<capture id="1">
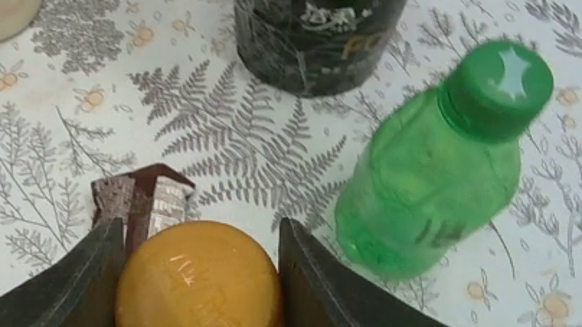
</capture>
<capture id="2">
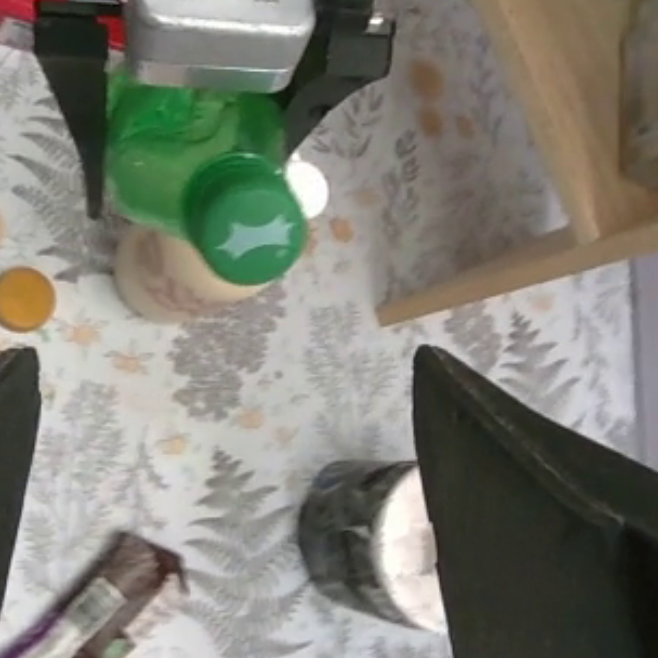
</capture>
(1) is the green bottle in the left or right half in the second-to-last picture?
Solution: right
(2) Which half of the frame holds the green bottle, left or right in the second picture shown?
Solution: left
